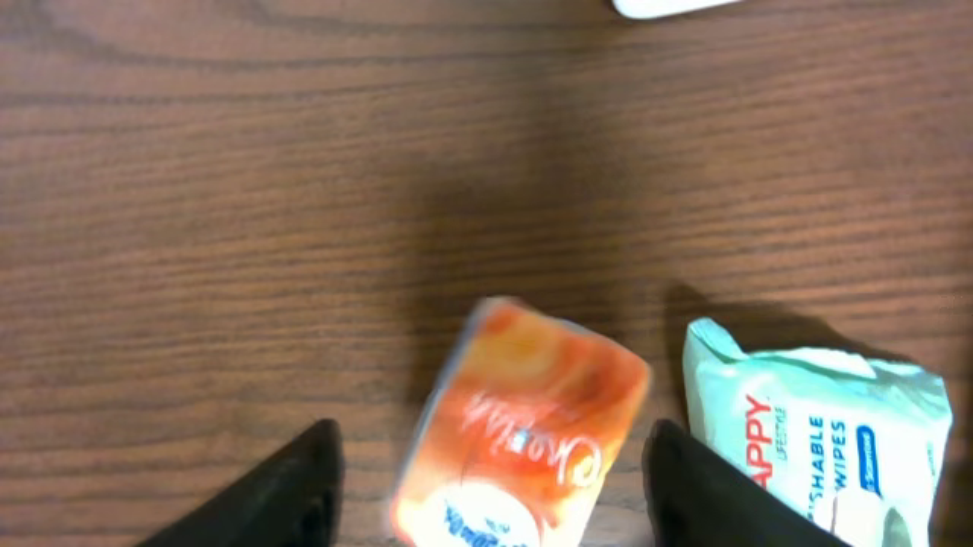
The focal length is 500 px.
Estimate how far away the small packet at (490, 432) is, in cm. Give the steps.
Physical span ≈ 5.1 cm
Edge pixels: (428, 405), (601, 482)
Span in pixels = √((601 - 428)² + (482 - 405)²) = 189 px
Distance = focal length · physical span / span in pixels = 500 · 5.1 / 189 = 13.5 cm
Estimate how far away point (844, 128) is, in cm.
17.7
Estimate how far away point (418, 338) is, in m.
0.173
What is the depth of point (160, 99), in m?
0.195
